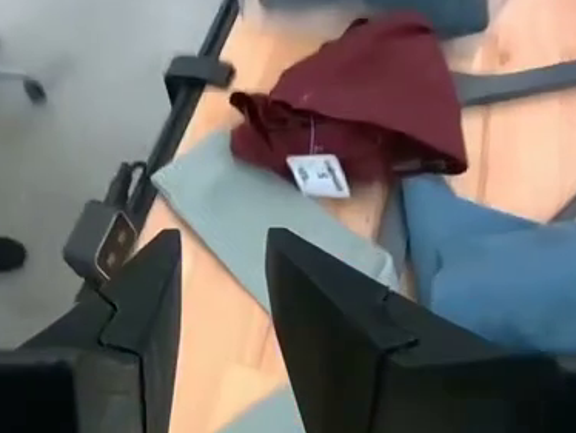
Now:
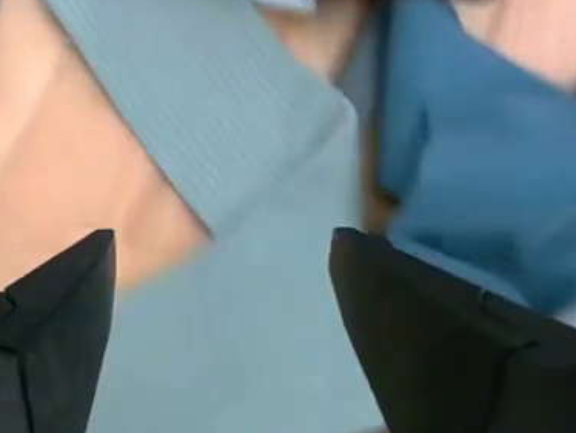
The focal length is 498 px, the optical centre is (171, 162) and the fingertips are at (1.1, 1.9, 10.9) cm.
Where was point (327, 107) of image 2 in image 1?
[372, 257]
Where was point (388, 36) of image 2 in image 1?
[405, 206]
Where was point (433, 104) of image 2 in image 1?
[442, 244]
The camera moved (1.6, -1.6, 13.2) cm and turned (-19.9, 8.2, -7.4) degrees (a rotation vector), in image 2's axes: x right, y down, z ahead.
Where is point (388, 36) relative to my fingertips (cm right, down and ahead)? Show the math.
Match in image 1: (405, 206)
Lens distortion: small
Corrected for the turn = (405, 206) rotated by (19.9, -8.2, 7.4) degrees = (330, 57)
Parallax in x = 330 - 388 = -58 px
Pixels from centre = 330 - 171 = 159 px
Depth = (focal length × move right - pixels from centre × move ahead) / parallax = (498 × 1.6 - 159 × 13.2) / (-58) = (796.8 - 2098.8) / (-58) = -1302 / (-58) = 22.4 cm
Right of the camera = (x - centre x) × depth / focal length = (388 - 171) × 22.4 / 498 = 9.8 cm
Down from the camera = (y - centre y) × depth / focal length = (36 - 162) × 22.4 / 498 = -5.7 cm
Offset = (right, down, depth) - fingertips = (9.8, -5.7, 22.4) - (1.1, 1.9, 10.9) = (8.7, -7.6, 11.5) cm
Would the fingertips close on that exact spot? no
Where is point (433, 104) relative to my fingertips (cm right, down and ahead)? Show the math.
Match in image 1: (442, 244)
Lens distortion: small
Corrected for the turn = (442, 244) rotated by (19.9, -8.2, 7.4) degrees = (353, 98)
Parallax in x = 353 - 433 = -80 px
Pixels from centre = 353 - 171 = 182 px
Depth = (focal length × move right - pixels from centre × move ahead) / parallax = (498 × 1.6 - 182 × 13.2) / (-80) = (796.8 - 2402.4) / (-80) = -1605.6 / (-80) = 20.1 cm
Right of the camera = (x - centre x) × depth / focal length = (433 - 171) × 20.1 / 498 = 10.6 cm
Down from the camera = (y - centre y) × depth / focal length = (104 - 162) × 20.1 / 498 = -2.3 cm
Offset = (right, down, depth) - fingertips = (10.6, -2.3, 20.1) - (1.1, 1.9, 10.9) = (9.5, -4.2, 9.2) cm
Would the fingertips close on that exact spot? no
